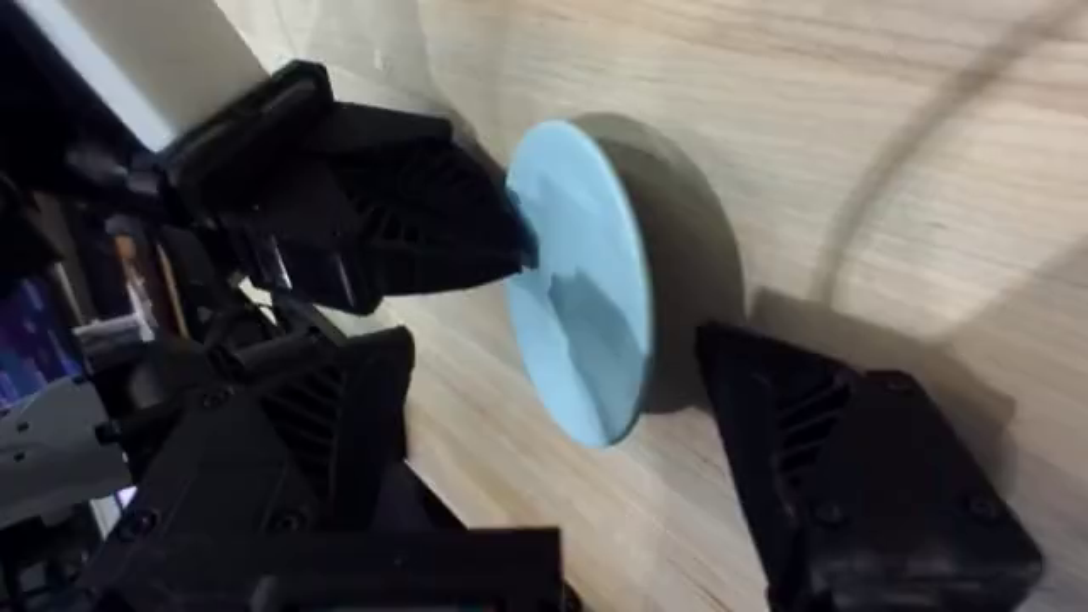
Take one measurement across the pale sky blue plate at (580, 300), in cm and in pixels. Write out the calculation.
True size ≈ 10.9 cm
Edges: (555, 120), (601, 445)
Size in the image = sqrt((601 - 555)^2 + (445 - 120)^2) = 328 px
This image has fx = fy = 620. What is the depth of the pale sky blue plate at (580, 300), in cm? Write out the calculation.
Distance = focal length * true size / size in the image = 620 * 10.9 / 328 = 20.6 cm
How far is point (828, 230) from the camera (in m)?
0.167
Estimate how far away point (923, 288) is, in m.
0.153
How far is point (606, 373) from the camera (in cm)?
20.1
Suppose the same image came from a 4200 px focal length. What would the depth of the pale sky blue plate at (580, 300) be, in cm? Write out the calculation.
Distance = focal length * true size / size in the image = 4200 * 10.9 / 328 = 139.6 cm
